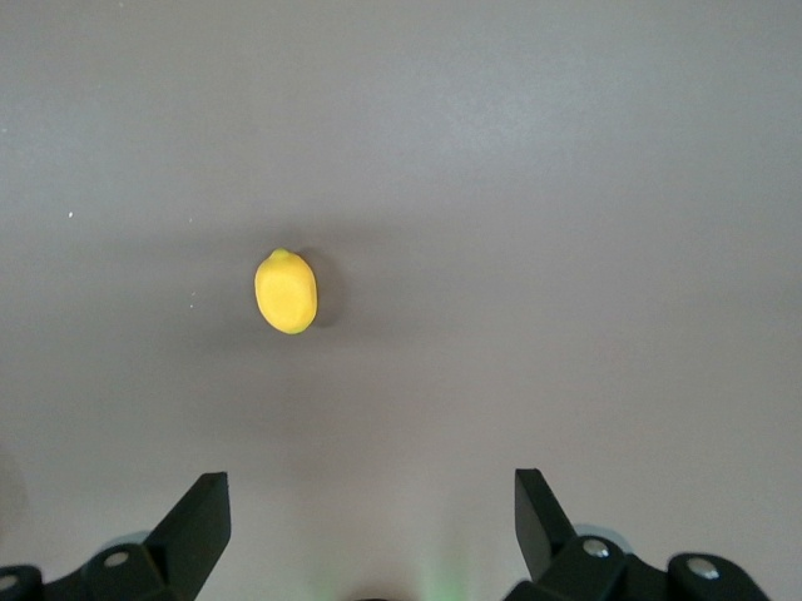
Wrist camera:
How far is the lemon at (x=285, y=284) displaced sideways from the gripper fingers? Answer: 10.8 centimeters to the left.
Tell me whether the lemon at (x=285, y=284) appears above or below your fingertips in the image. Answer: Above.
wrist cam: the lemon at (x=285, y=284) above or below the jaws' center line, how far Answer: 3.9 centimeters up.
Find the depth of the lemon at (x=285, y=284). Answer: Approx. 49.6 centimeters.
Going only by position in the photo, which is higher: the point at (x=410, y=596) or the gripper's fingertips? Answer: The gripper's fingertips.
